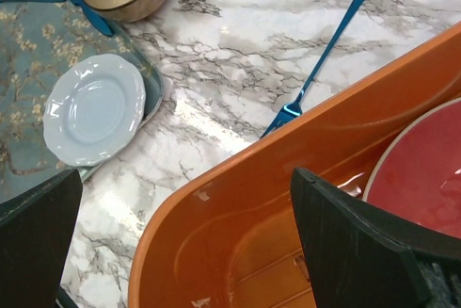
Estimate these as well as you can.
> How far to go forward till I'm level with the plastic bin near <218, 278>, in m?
0.024 m
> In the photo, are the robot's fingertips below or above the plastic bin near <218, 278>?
Above
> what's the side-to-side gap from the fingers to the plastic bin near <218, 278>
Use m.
Right 0.023 m
